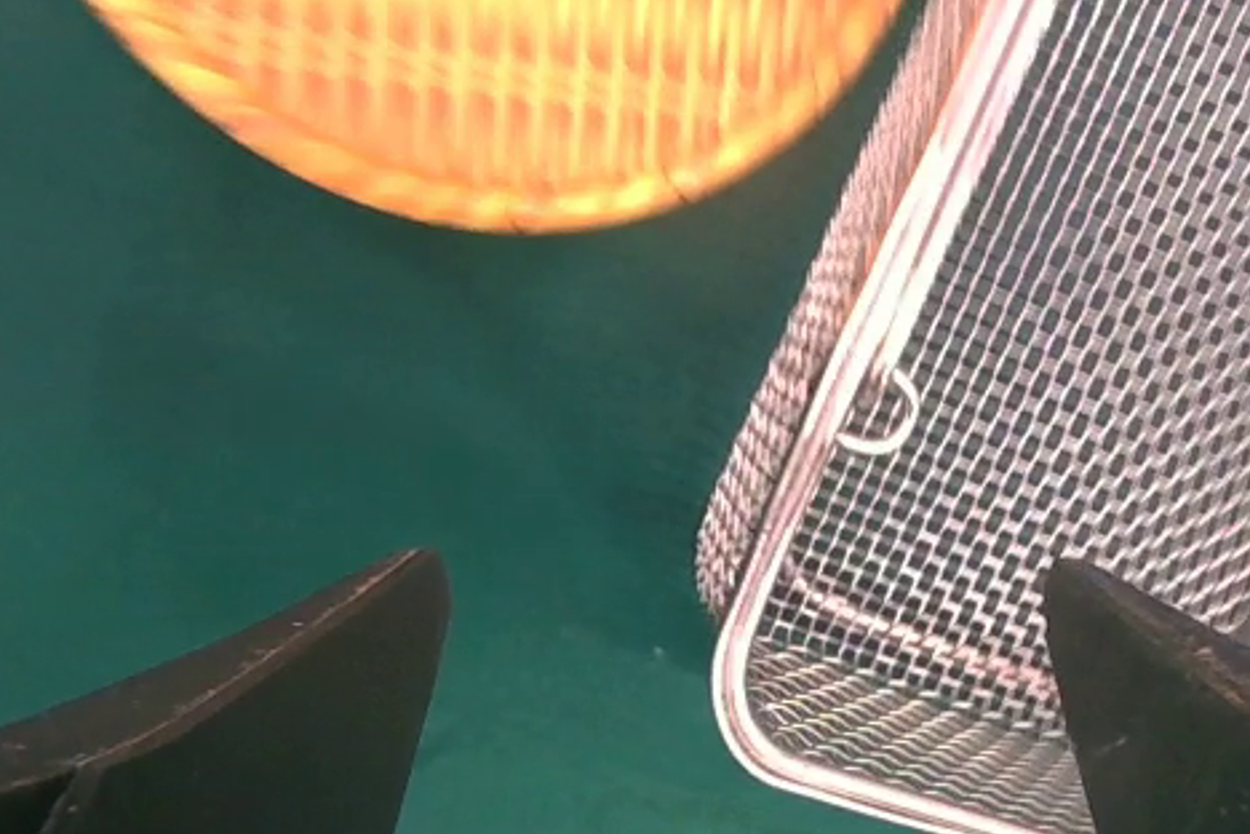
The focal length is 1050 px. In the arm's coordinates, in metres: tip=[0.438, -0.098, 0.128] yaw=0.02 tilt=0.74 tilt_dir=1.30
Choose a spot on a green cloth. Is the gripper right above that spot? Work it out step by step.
Green cloth: pixel (217, 383)
Where the gripper would land: (638, 456)
Error right in the picture: about -0.090 m
Error up in the picture: about 0.020 m
Picture right, in the arm's axes = (cos(yaw), sin(yaw)) = (cos(0.02), sin(0.02)) = (1.000, 0.020)
Picture up, in the arm's axes = (-sin(yaw), cos(yaw)) = (-0.020, 1.000)
Move = error right * picture right + error up * picture up = -0.090 * (1.000, 0.020) + 0.020 * (-0.020, 1.000) = (-0.090, 0.018) m
Goal = tip + move = (0.438, -0.098) + (-0.090, 0.018) = (0.348, -0.080) m
Distance to move = sqrt((-0.090)^2 + 0.018^2) = 0.092 m
Lined up (within 0.02 m)? 0.092 >= 0.02, so no
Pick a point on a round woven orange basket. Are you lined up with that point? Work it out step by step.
Round woven orange basket: pixel (471, 14)
Where the gripper would land: (638, 456)
Error right in the picture: about -0.034 m
Error up in the picture: about 0.094 m
Picture right, in the arm's axes = (cos(yaw), sin(yaw)) = (cos(0.02), sin(0.02)) = (1.000, 0.020)
Picture up, in the arm's axes = (-sin(yaw), cos(yaw)) = (-0.020, 1.000)
Move = error right * picture right + error up * picture up = -0.034 * (1.000, 0.020) + 0.094 * (-0.020, 1.000) = (-0.036, 0.093) m
Goal = tip + move = (0.438, -0.098) + (-0.036, 0.093) = (0.402, -0.005) m
Distance to move = sqrt((-0.036)^2 + 0.093^2) = 0.100 m
Lined up (within 0.02 m)? 0.100 >= 0.02, so no
